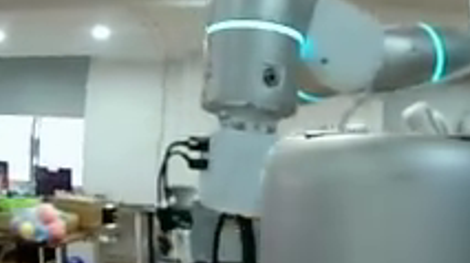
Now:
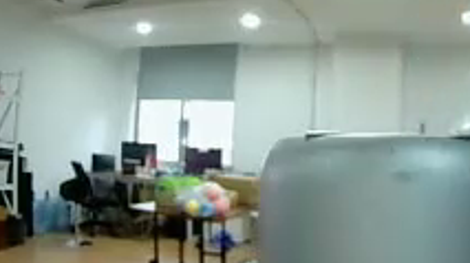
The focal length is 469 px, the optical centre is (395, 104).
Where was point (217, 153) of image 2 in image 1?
[67, 173]
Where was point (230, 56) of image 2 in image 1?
[81, 70]
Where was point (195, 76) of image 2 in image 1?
[47, 90]
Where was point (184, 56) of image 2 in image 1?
[36, 68]
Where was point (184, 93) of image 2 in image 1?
[36, 109]
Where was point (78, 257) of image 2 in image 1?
out of view
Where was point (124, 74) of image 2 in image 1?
out of view
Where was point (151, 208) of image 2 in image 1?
out of view
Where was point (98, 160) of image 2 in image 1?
out of view
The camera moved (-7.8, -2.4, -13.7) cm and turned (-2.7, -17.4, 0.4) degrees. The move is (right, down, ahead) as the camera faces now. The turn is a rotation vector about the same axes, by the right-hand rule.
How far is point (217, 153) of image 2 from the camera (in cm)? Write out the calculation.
In image 1: (67, 173)
Lens distortion: too large to triangulate
Estimated depth ≈ 509.9 cm
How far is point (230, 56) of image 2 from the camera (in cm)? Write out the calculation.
In image 1: (81, 70)
Lens distortion: too large to triangulate
Estimated depth ≈ 529.1 cm
